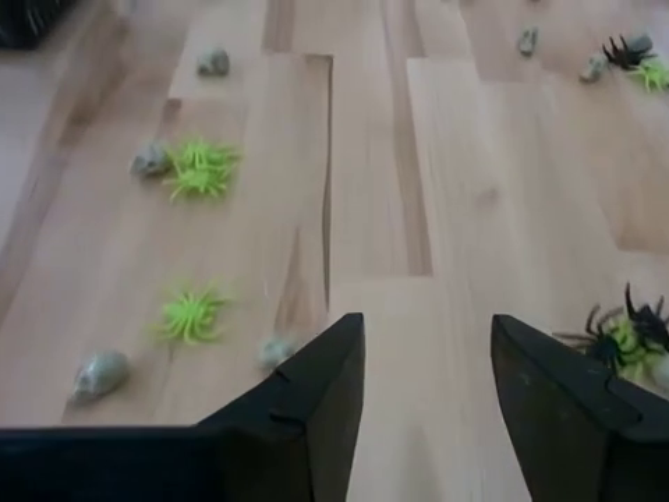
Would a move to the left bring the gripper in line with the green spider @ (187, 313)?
Yes.
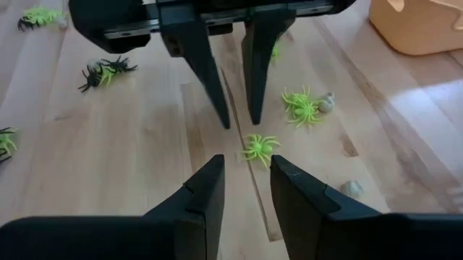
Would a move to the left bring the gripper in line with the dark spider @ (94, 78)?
Yes.
